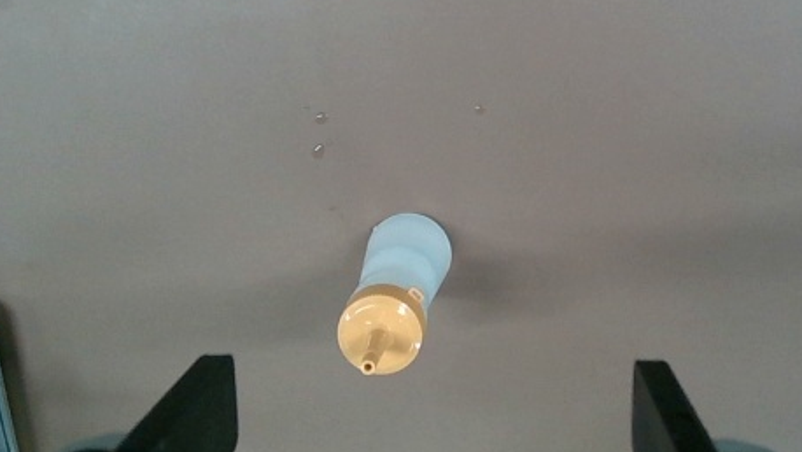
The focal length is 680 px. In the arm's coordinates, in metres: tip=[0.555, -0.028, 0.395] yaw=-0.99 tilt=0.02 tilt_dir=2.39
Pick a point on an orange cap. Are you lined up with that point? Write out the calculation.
Orange cap: at (380, 331)
Spot straight below the gripper: (476, 140)
Offset right in the image ≈ -0.056 m
Offset up in the image ≈ -0.096 m
Image right, in the arm's axes = (cos(yaw), sin(yaw)) = (cos(-0.99), sin(-0.99)) = (0.549, -0.836)
Image up, in the arm's axes = (-sin(yaw), cos(yaw)) = (0.836, 0.549)
Move = offset right × image right + offset up × image up = -0.056 × (0.549, -0.836) + (-0.096) × (0.836, 0.549) = (-0.111, -0.006) m
Goal = tip + move = (0.555, -0.028) + (-0.111, -0.006) = (0.444, -0.034) m
Distance to move = √((-0.111)² + (-0.006)²) = 0.111 m
Lined up (within 0.02 m)? 0.111 ≥ 0.02, so no
